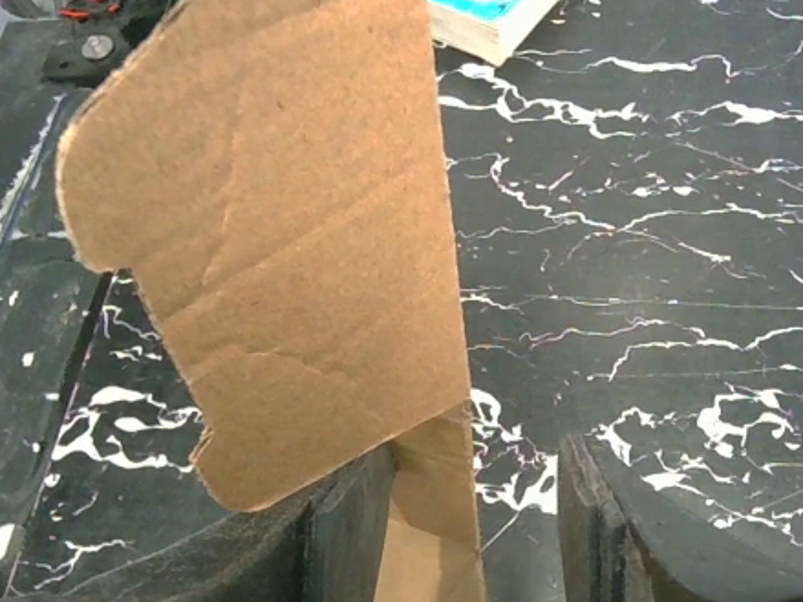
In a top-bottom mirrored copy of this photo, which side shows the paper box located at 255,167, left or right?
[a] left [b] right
[a] left
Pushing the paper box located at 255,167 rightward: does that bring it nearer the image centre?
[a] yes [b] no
[a] yes
